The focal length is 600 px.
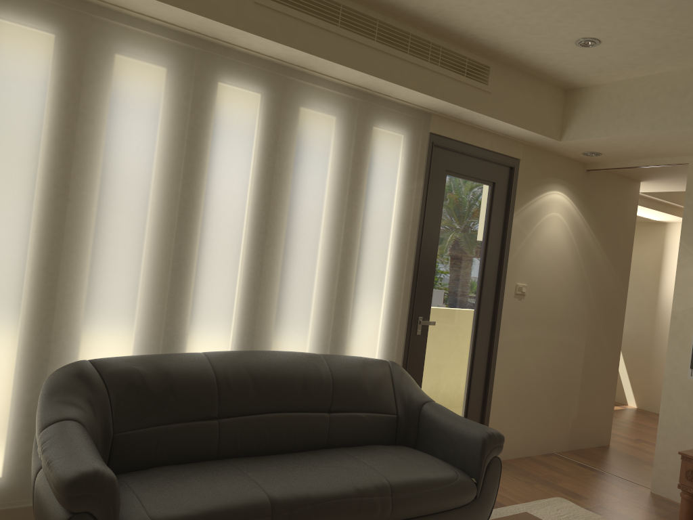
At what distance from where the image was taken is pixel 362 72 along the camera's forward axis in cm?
355

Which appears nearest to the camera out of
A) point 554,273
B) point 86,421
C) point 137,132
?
point 86,421

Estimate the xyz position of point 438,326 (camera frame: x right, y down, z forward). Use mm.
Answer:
(692, 498, 4529)

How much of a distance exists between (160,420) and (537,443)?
3599 millimetres

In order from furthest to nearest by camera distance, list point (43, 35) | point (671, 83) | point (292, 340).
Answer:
point (671, 83)
point (292, 340)
point (43, 35)

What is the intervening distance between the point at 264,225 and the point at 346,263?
2.13ft

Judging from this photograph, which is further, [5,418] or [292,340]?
[292,340]

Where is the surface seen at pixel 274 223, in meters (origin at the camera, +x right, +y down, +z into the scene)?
(-0.43, -0.22, 3.59)

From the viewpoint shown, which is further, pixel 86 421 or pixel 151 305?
pixel 151 305

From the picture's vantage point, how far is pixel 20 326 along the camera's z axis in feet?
9.36

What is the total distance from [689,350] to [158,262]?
3847mm

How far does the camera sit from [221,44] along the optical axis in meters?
3.33

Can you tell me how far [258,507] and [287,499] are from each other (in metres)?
0.14

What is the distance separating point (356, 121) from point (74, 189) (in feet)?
5.84

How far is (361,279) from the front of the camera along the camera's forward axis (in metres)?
3.99

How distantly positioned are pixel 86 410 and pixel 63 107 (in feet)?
4.72

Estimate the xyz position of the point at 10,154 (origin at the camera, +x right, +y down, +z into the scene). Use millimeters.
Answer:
(-1558, -491, 2783)

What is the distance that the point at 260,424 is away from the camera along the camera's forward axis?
10.2 feet

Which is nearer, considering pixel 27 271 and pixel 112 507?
pixel 112 507

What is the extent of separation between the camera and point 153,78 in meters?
3.13

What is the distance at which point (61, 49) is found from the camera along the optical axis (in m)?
2.88

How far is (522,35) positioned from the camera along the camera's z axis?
3.72 m

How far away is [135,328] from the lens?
3.16m
